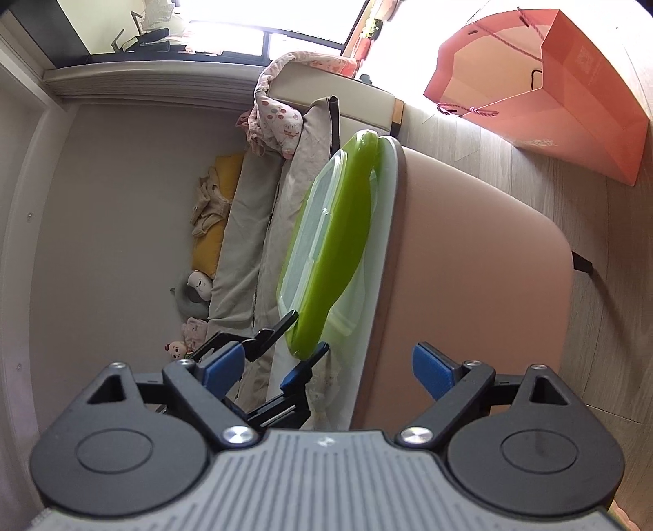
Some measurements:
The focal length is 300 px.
Which object has the greater depth, point (225, 58) or point (147, 196)?
point (225, 58)
Check: point (78, 342) nearer than 3 feet to camera? Yes or no?
No
what depth is point (354, 68) at
Use feet.
3.9
In this photo, does point (455, 45) lie less than 3 feet from the point the shot was taken from? Yes or no?
Yes
Say whether point (194, 195) is located less than 3 feet from the camera that shot this. Yes or no?
No
